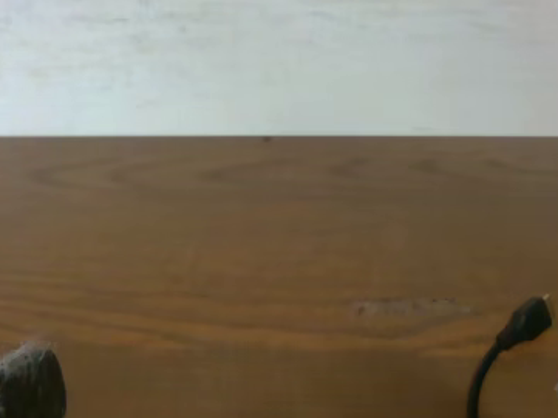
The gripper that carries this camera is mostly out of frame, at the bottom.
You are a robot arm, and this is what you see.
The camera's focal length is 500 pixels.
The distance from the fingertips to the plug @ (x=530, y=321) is 28 centimeters.
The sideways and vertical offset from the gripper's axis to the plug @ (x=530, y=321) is 15 centimeters right and 12 centimeters down.
